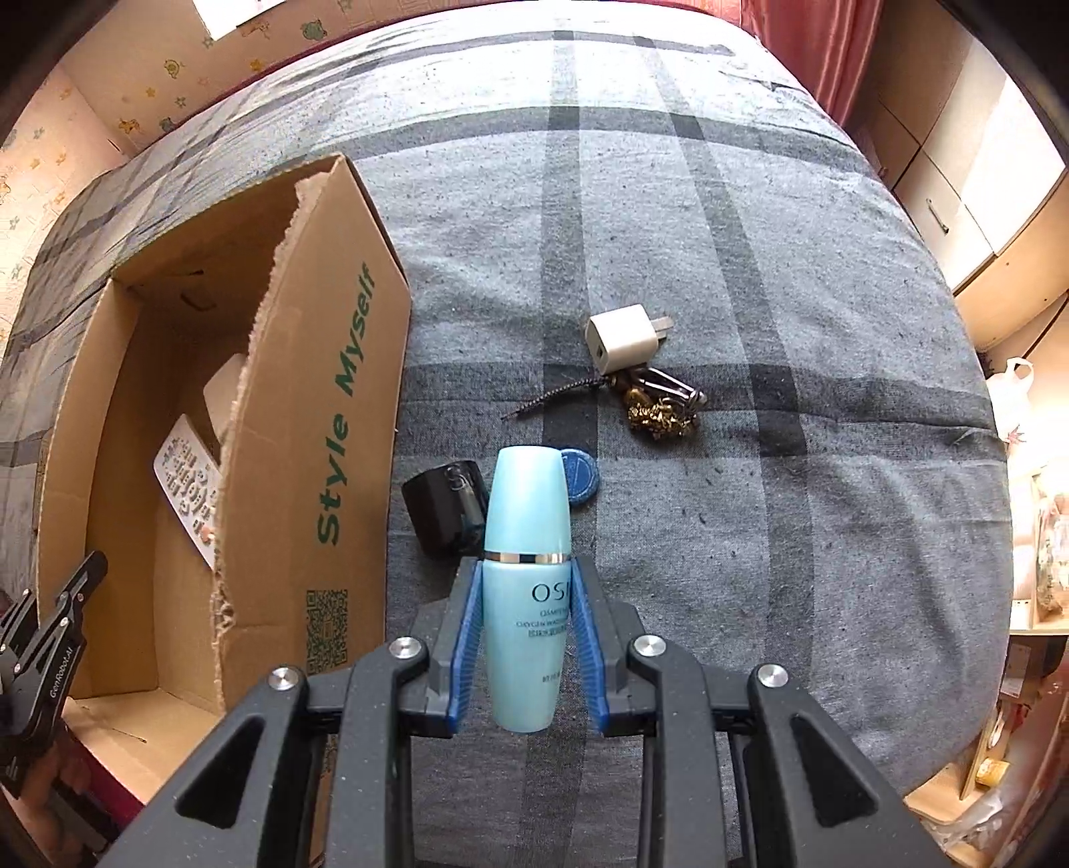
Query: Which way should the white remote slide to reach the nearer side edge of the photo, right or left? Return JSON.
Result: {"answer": "left"}
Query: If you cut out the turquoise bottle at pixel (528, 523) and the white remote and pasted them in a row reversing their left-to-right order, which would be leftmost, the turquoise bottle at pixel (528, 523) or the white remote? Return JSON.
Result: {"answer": "the turquoise bottle"}
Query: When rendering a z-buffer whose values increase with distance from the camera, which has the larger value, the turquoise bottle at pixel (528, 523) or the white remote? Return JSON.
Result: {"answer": "the white remote"}
